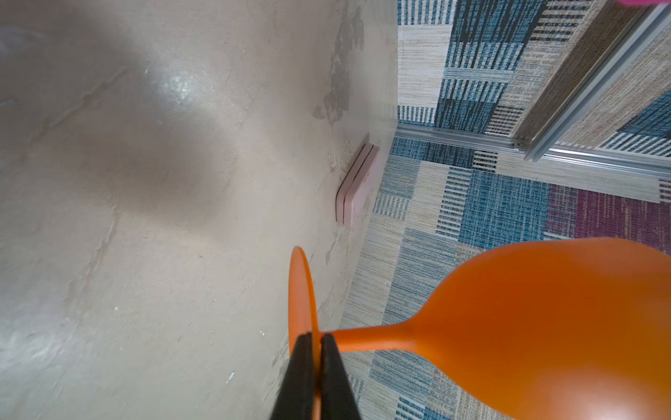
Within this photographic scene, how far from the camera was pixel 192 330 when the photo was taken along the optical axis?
0.181 meters

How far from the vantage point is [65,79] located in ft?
0.282

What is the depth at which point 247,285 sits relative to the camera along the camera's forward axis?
9.26 inches

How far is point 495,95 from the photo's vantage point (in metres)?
0.676

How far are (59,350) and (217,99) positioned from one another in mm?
135

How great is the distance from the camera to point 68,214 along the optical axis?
0.319 ft

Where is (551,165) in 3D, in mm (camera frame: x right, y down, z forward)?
(593, -118, 772)

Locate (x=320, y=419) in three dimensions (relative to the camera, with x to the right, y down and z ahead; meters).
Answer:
(-0.004, 0.049, 0.068)

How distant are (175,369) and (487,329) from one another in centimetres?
18.8

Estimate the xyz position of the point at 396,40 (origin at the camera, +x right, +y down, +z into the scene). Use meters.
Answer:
(0.128, -0.341, 0.563)

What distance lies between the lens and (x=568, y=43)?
516 millimetres

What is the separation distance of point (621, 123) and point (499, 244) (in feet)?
1.157

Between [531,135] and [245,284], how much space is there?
841 millimetres

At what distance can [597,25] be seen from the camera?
0.477m

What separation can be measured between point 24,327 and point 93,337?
2.9cm

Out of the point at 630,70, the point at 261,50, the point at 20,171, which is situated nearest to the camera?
the point at 20,171

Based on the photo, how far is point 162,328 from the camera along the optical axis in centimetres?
15.5

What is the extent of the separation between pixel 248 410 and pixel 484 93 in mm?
773

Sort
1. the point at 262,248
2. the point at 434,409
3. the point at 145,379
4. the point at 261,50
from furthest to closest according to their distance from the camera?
the point at 434,409 > the point at 262,248 > the point at 261,50 > the point at 145,379

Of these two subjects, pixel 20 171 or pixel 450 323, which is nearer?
pixel 20 171

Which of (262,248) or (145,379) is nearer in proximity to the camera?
(145,379)

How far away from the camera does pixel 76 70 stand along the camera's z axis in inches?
3.48

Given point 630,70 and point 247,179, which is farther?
point 630,70
